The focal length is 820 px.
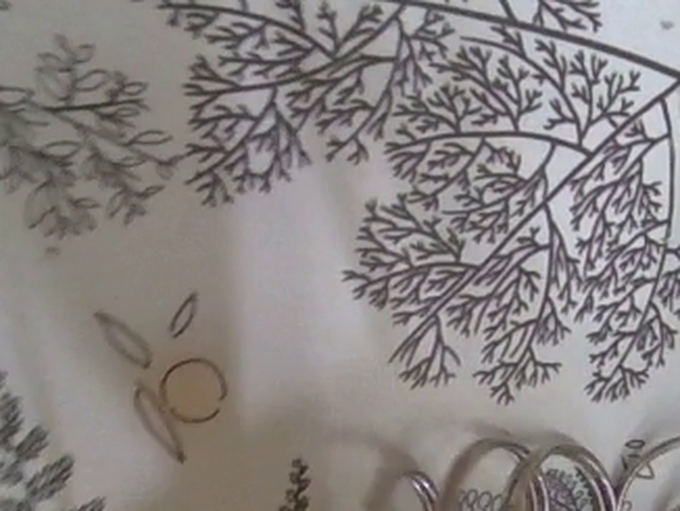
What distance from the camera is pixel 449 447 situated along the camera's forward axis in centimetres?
10.0

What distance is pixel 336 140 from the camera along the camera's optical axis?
8.9cm

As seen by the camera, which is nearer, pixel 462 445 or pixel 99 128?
pixel 99 128

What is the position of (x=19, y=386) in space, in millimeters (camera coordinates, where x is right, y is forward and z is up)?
(-33, 81, -14)

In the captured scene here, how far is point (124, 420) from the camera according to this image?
0.281 ft

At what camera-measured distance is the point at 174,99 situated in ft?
0.271

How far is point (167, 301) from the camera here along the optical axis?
3.36 inches

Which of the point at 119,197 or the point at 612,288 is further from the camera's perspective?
the point at 612,288

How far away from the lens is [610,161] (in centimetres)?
10.1

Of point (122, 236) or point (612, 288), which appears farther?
point (612, 288)

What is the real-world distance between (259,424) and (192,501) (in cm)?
1.2

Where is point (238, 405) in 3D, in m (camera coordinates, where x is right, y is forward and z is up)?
(-0.011, 0.090, -0.017)

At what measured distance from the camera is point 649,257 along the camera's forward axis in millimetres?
105

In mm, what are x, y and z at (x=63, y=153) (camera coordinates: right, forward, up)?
(-27, 80, 10)

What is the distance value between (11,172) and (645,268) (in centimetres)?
7.6

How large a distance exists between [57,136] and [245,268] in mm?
23

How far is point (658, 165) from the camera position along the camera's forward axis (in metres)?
0.103

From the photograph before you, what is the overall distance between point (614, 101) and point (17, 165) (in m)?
0.067

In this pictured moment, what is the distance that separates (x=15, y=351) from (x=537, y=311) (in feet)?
0.199

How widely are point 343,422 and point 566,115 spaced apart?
0.044 meters

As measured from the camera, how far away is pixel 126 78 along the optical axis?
3.17 inches
